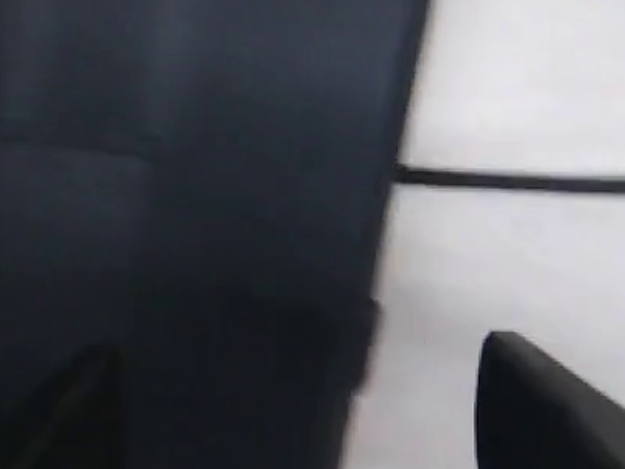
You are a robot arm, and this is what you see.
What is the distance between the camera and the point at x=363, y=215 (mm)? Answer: 212 mm
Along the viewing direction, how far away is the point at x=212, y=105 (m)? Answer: 0.207 m
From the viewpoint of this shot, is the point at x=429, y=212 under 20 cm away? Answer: Nope
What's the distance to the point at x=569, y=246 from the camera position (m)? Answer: 0.274 m
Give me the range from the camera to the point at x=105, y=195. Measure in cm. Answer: 20.9 cm
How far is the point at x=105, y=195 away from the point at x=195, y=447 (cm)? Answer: 7.6 cm
